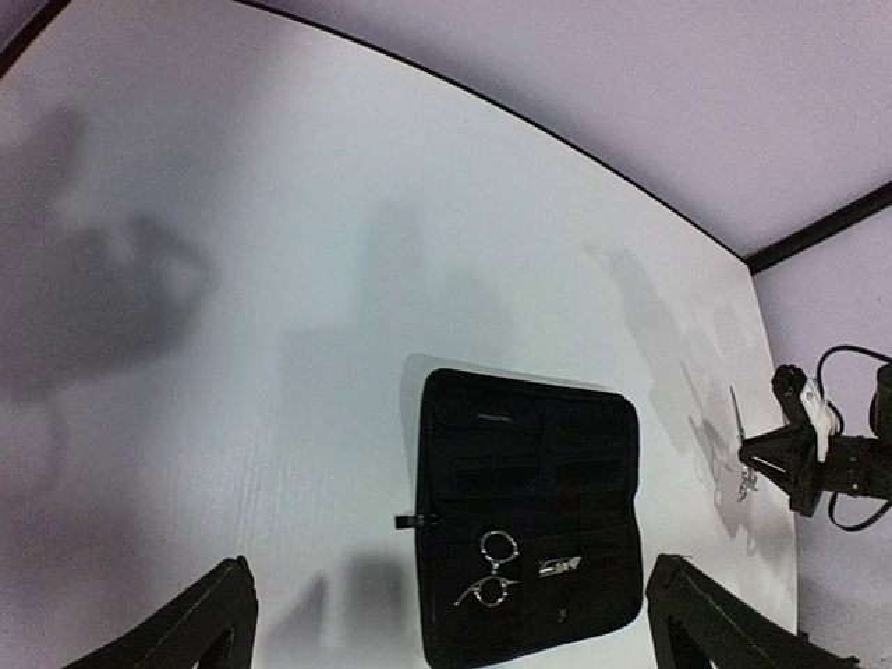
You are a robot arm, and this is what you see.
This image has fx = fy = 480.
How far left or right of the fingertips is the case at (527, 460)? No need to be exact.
7 centimetres to the right or so.
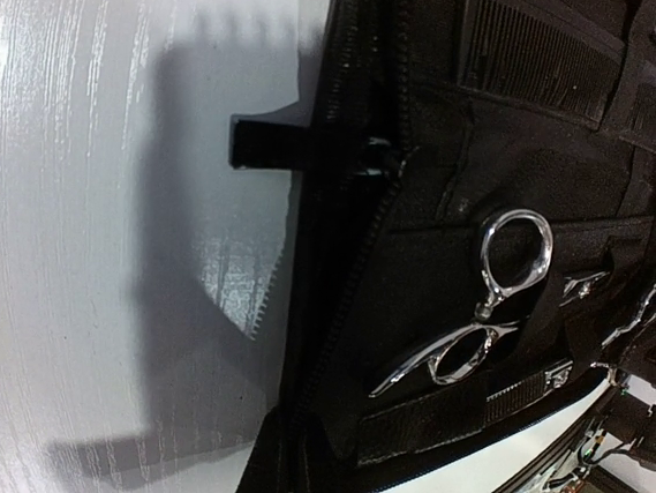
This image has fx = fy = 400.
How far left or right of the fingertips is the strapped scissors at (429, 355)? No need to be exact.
4 centimetres to the right or so.
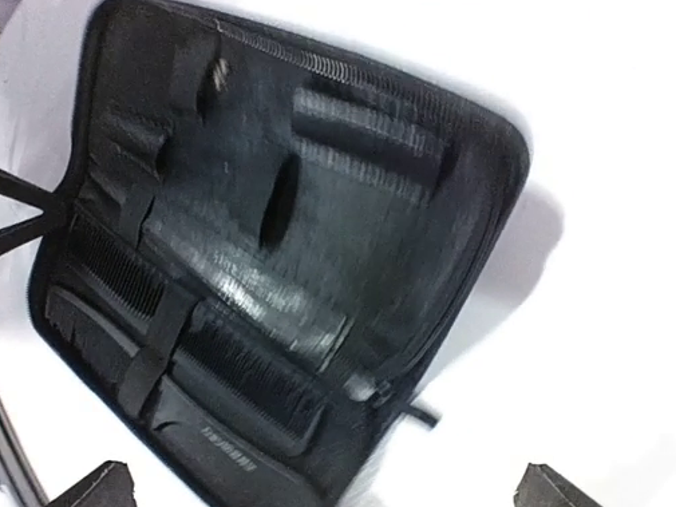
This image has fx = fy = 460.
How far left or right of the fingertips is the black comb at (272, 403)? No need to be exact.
2 centimetres to the left or so.
